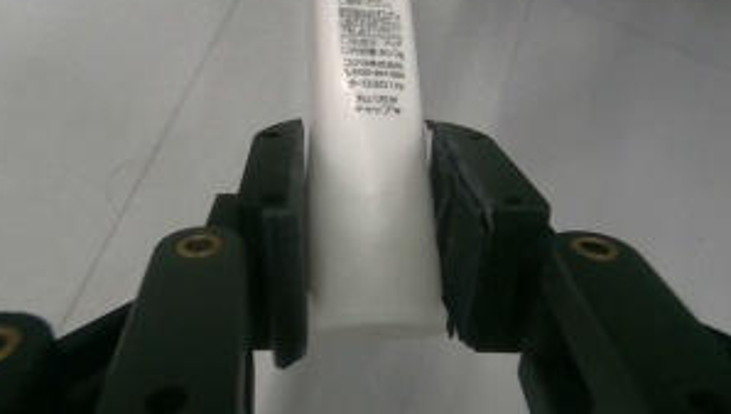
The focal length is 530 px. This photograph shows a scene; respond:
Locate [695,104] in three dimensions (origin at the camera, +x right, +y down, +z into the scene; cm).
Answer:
(11.4, -3.6, 19.1)

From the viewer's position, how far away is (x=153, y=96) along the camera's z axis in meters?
0.157

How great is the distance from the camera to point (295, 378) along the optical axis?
0.140m

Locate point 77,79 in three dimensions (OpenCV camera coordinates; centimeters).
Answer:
(-8.6, -3.8, 15.5)

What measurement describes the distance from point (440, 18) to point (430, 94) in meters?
0.030

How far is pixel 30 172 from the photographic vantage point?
0.472 feet

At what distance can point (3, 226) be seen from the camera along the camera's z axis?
5.45 inches

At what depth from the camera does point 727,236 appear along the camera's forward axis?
0.580ft

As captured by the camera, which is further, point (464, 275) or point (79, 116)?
point (79, 116)

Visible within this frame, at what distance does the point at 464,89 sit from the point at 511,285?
116 millimetres

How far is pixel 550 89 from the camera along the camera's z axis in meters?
0.182

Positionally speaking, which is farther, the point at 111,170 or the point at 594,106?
the point at 594,106

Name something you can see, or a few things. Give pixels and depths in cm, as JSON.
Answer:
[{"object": "white tube", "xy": [364, 109], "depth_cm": 8.7}]

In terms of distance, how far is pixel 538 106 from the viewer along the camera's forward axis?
180 millimetres

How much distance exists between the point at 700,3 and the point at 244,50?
170 millimetres

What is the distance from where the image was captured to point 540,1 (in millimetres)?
194

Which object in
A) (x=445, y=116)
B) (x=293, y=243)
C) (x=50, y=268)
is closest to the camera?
(x=293, y=243)

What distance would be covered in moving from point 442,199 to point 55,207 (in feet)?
0.376
